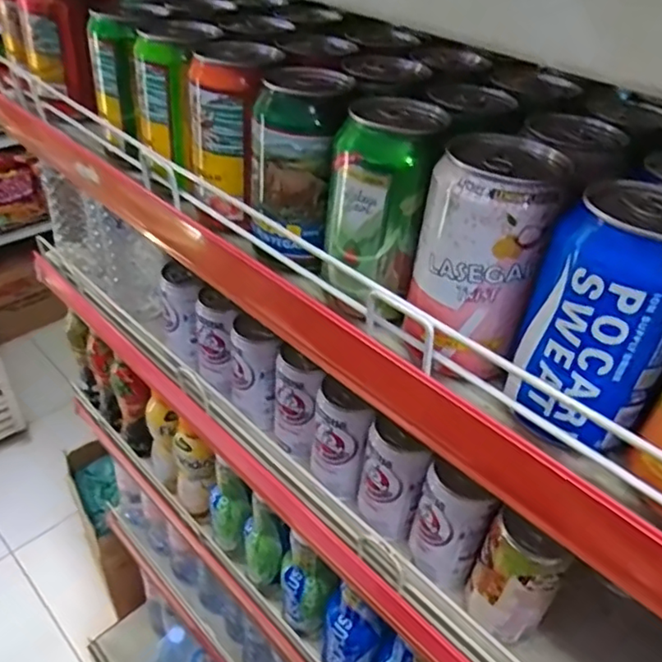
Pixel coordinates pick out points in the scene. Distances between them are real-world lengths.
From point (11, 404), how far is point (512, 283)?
168.6 centimetres

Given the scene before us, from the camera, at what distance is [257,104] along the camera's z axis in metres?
0.347

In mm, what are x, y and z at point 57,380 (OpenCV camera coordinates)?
(-814, 148, 1784)

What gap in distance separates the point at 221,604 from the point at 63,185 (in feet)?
2.138

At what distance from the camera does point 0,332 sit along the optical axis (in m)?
2.103

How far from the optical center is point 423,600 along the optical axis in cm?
43.0

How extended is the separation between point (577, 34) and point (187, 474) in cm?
62.0

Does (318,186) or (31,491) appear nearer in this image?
(318,186)

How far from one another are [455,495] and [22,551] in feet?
4.944

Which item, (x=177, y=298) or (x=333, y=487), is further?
(x=177, y=298)

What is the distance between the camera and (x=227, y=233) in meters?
0.433

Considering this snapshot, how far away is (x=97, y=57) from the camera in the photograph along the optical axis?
454 millimetres

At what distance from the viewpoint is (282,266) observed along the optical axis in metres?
0.396

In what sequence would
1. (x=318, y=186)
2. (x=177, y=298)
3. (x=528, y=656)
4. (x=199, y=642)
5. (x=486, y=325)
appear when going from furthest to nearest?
(x=199, y=642), (x=177, y=298), (x=528, y=656), (x=318, y=186), (x=486, y=325)

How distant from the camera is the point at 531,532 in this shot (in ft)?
1.216

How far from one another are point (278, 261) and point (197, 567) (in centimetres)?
69.6

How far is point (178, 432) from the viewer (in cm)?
66.7

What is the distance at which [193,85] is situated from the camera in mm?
386

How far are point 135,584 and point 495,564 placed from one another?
3.742 ft

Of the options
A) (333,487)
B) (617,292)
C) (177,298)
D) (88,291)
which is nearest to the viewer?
(617,292)

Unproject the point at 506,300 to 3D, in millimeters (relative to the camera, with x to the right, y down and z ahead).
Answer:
(84, -15, 289)

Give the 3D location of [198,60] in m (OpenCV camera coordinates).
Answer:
(-0.084, -0.171, 0.378)
